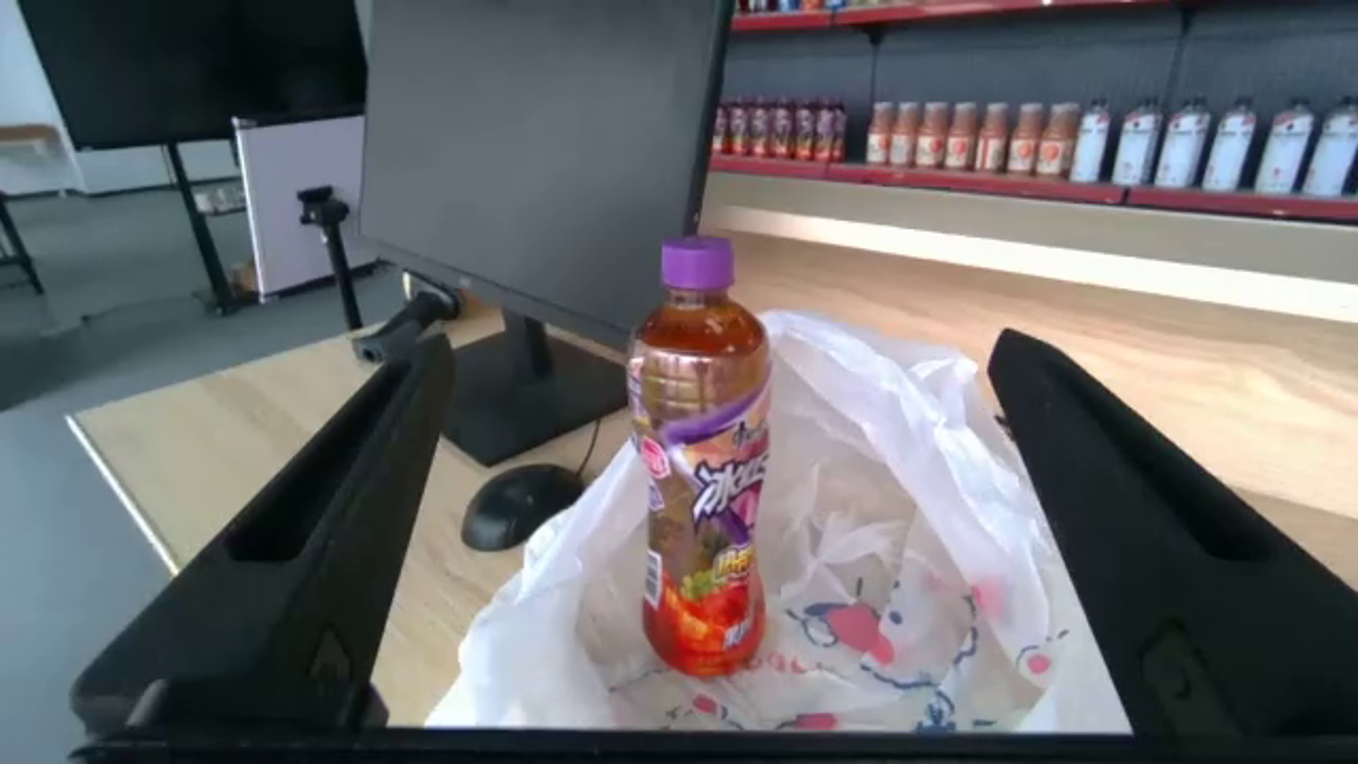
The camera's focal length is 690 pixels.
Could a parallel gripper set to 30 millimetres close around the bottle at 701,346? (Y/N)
N
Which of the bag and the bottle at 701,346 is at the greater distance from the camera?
The bag
